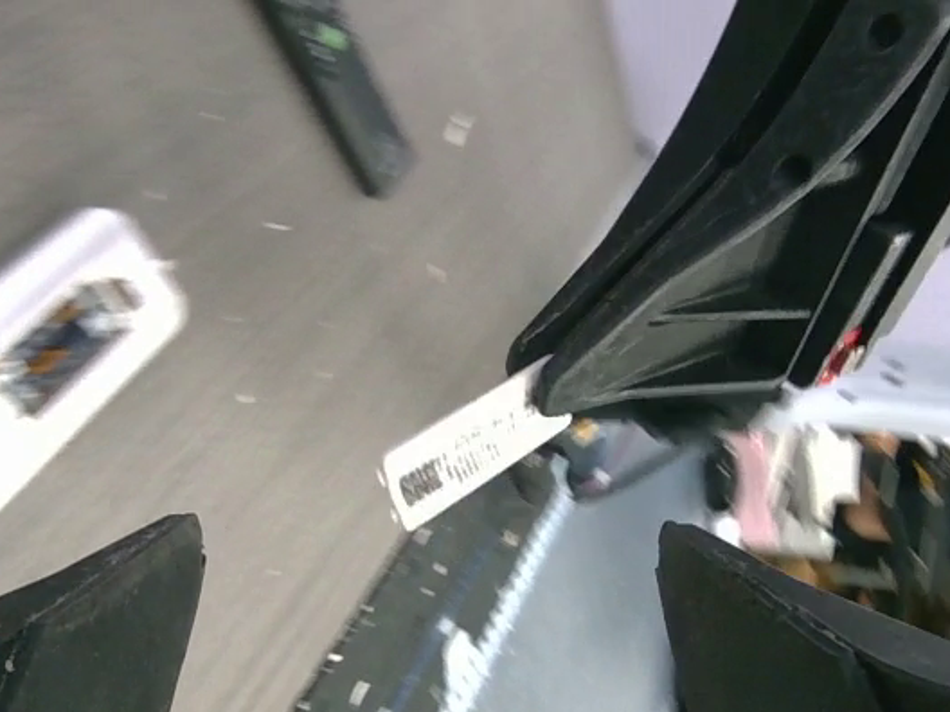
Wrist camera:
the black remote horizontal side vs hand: left
